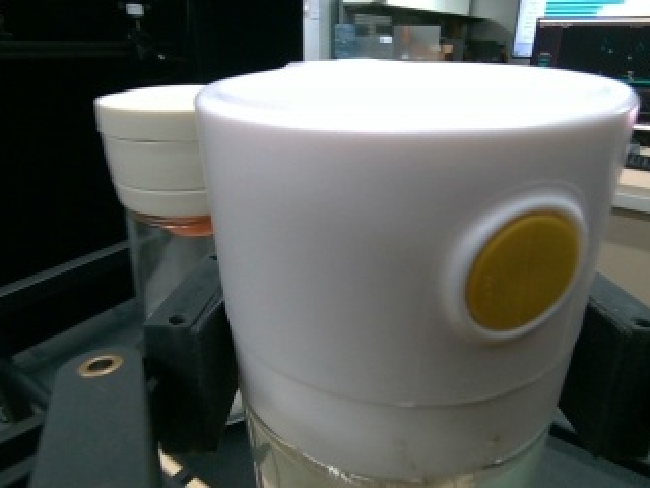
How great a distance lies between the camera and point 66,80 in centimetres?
118.5

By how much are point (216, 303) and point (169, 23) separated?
1.36 metres

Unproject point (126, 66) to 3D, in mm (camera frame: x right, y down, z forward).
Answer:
(-570, -513, 1295)

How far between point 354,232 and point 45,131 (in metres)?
1.38

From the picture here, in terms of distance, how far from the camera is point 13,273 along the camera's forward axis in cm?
119.6

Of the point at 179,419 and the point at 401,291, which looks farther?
the point at 179,419

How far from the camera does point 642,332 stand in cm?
6.5

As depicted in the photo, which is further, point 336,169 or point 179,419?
point 179,419

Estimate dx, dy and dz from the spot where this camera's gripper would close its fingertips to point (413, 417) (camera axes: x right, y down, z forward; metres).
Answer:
(-0.002, 0.016, -0.055)

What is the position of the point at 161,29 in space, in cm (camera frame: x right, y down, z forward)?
(-45.0, -59.2, 123.4)

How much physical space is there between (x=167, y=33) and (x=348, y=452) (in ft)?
4.57

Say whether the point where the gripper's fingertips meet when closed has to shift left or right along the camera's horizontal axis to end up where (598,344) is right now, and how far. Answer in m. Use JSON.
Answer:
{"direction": "right", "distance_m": 0.032}

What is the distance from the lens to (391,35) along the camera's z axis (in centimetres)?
493.6

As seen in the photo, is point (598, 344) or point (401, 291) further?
point (598, 344)

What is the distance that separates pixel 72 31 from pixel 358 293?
4.597ft

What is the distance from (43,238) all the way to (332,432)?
4.592 feet

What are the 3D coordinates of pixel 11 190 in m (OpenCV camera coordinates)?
(-0.794, -0.136, 1.148)

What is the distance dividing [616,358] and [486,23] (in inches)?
235.86

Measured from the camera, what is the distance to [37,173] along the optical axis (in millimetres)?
1184

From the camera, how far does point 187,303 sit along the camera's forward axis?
0.244 feet

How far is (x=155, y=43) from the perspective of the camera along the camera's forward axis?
1243 millimetres

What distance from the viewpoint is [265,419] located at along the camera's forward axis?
0.223 feet

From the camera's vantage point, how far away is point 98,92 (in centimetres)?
125.0

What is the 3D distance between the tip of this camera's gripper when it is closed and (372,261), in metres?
0.07
